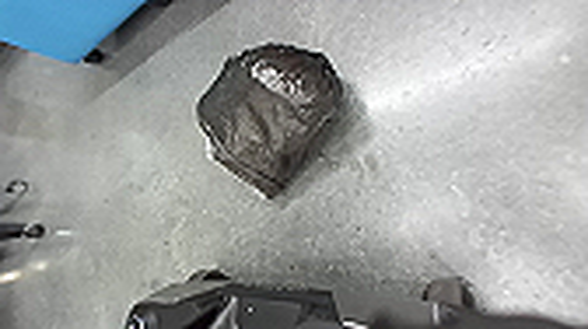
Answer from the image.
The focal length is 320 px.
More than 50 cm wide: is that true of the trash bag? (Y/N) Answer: N
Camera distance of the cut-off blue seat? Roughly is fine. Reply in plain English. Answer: Close to 110 cm.
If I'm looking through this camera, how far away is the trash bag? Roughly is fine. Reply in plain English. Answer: The camera is 67 cm from the trash bag.
